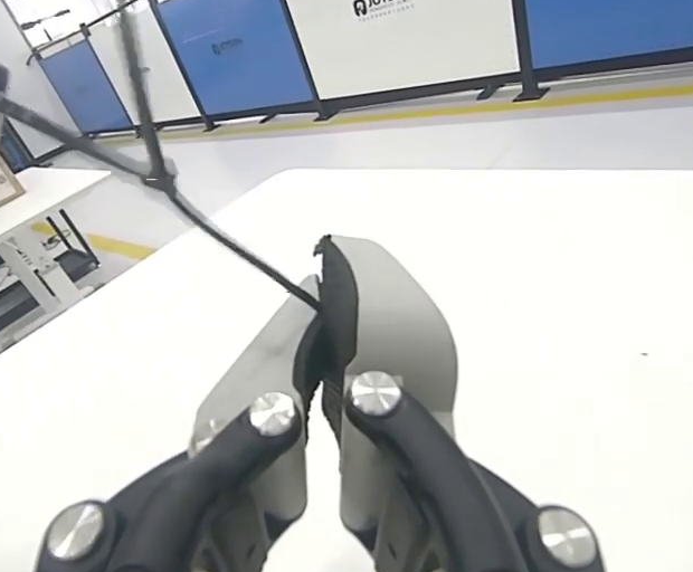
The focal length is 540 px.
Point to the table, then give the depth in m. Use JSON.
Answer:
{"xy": [671, 447], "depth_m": 0.243}

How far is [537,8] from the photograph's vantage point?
2173 mm

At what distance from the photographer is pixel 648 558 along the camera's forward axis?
0.686 feet

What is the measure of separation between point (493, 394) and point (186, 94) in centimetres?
429.3

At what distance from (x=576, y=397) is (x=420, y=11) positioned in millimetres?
2640

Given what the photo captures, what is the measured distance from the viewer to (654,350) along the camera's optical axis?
0.946ft

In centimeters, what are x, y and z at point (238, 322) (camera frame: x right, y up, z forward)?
(-9.3, -3.1, 44.5)

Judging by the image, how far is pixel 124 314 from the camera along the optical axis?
52.2 centimetres

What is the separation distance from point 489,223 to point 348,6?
2693mm

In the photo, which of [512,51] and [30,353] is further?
[512,51]

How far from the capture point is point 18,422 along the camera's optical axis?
0.420 meters

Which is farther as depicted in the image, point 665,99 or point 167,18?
point 167,18

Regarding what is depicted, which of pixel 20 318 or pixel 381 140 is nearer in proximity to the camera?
pixel 20 318

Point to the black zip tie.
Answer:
[234, 251]

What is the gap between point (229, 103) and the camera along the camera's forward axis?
379.0 centimetres

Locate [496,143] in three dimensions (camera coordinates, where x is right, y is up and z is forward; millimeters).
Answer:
(622, 587, 2082)

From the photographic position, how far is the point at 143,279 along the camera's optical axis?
578 millimetres

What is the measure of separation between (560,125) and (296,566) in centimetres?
211.1

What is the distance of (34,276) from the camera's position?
1.491 meters
